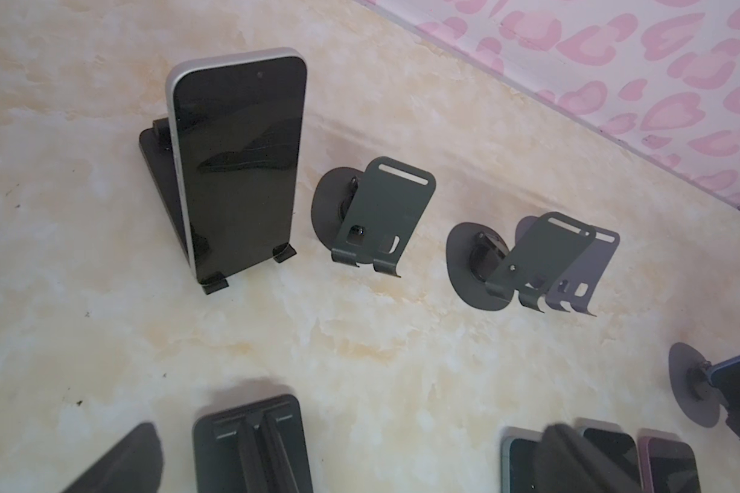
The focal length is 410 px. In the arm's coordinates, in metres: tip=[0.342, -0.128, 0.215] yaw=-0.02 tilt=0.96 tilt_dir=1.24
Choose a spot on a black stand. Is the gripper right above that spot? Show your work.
Black stand: at (159, 168)
Spot straight below the gripper: (219, 429)
Error right in the picture ~ -0.062 m
Error up in the picture ~ 0.164 m
Picture right, in the arm's axes = (cos(yaw), sin(yaw)) = (cos(-0.02), sin(-0.02)) = (1.000, -0.020)
Picture up, in the arm's axes = (-sin(yaw), cos(yaw)) = (0.020, 1.000)
Move = error right * picture right + error up * picture up = -0.062 * (1.000, -0.020) + 0.164 * (0.020, 1.000) = (-0.059, 0.165) m
Goal = tip + move = (0.342, -0.128) + (-0.059, 0.165) = (0.283, 0.037) m
Distance to move = sqrt((-0.059)**2 + 0.165**2) = 0.175 m
Lined up (within 0.02 m)? 0.175 >= 0.02, so no
